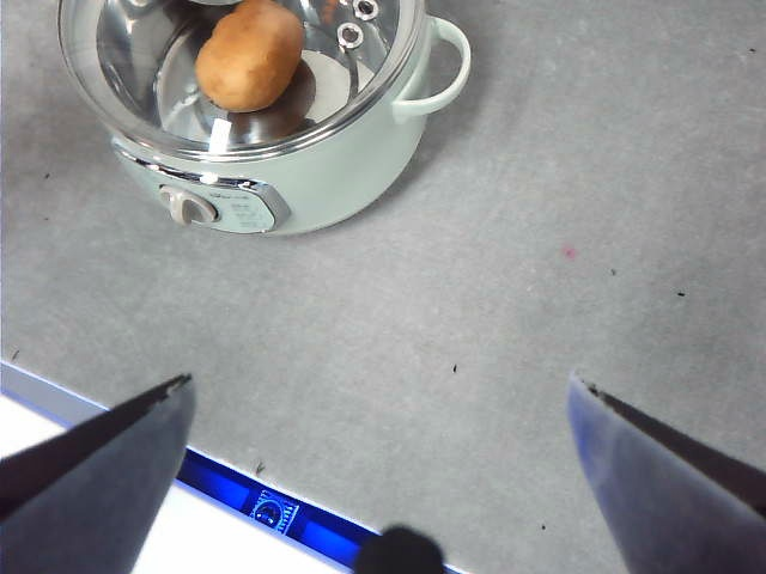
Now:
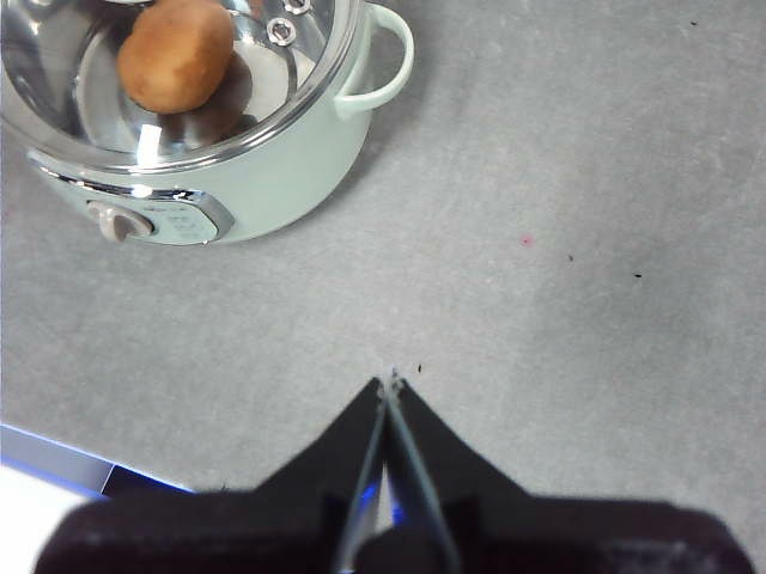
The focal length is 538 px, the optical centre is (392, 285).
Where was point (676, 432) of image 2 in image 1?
hidden
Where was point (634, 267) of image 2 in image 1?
[678, 285]
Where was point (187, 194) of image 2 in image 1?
[251, 183]
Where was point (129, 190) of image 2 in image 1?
[199, 177]
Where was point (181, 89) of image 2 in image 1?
[251, 89]
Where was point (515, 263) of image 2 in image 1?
[556, 274]
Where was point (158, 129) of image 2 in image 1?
[228, 124]
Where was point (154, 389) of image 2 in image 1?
[204, 367]
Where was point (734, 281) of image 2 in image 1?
out of view
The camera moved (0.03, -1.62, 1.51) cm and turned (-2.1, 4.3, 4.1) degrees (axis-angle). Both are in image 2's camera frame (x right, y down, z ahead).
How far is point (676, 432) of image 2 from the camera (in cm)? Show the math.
Match in image 1: hidden, so can't triangulate
Depth by eye: about 39.9 cm
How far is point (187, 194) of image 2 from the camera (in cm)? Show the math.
Match in image 1: (251, 183)
Lens distortion: small
Corrected for the turn = (251, 183) rotated by (2.1, -4.3, -4.1) degrees = (198, 172)
Shift in y = 172 - 194 = -22 px
Pixels from centre = 172 - 285 = -113 px
Depth = (focal length * move down - pixels from centre * move ahead) / shift = (538 * (-1.62) - (-113) * 1.51) / (-22) = (-871.56 - (-170.63)) / (-22) = -700.93 / (-22) = 31.9 cm
